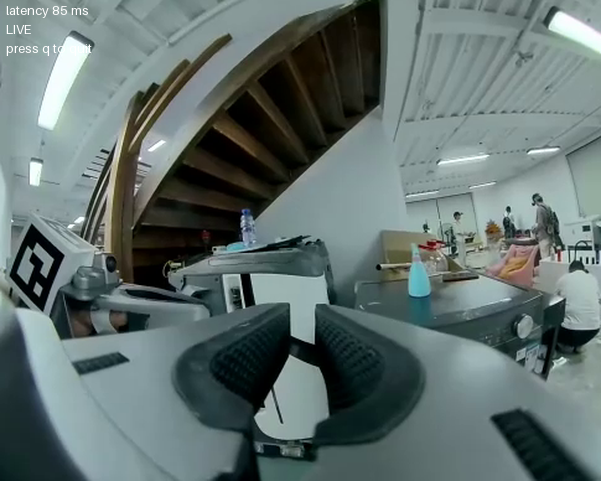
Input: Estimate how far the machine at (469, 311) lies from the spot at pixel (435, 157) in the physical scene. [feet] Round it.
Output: Approx. 14 feet.
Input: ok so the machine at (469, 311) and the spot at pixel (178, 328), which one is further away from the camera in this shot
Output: The machine at (469, 311).
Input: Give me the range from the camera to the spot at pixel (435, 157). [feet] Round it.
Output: Approx. 11 feet.
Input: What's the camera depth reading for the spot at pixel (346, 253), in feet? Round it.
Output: Approx. 6 feet.
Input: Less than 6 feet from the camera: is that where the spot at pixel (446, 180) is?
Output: No.
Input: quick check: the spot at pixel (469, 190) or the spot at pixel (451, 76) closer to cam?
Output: The spot at pixel (451, 76).
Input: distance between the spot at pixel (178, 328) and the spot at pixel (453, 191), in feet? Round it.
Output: Approx. 21 feet.
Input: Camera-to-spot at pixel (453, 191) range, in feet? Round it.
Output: Approx. 14 feet.
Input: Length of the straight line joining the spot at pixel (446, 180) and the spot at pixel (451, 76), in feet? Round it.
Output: Approx. 12 feet.
